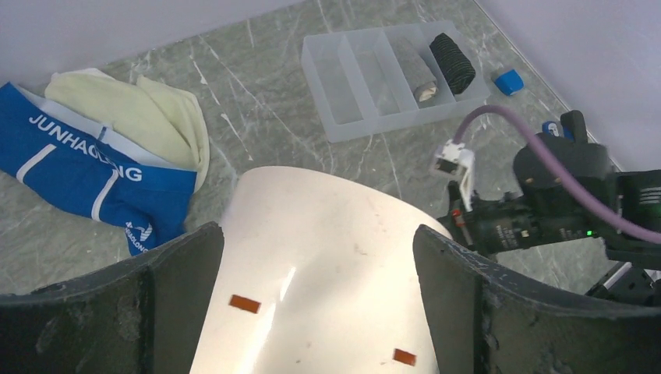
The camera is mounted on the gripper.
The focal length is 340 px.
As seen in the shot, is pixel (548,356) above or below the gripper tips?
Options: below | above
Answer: below
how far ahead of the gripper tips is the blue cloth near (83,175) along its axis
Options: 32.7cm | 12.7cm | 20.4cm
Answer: 20.4cm
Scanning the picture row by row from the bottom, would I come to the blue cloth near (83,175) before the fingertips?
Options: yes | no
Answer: no
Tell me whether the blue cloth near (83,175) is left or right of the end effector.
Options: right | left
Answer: left
